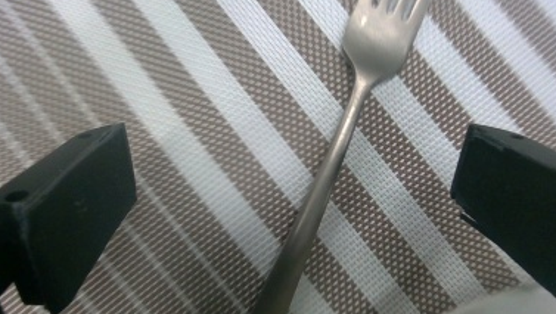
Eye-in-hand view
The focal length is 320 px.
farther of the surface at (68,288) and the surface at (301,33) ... The surface at (301,33)
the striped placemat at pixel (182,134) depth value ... 10.8 centimeters
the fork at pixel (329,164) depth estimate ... 10.4 centimeters
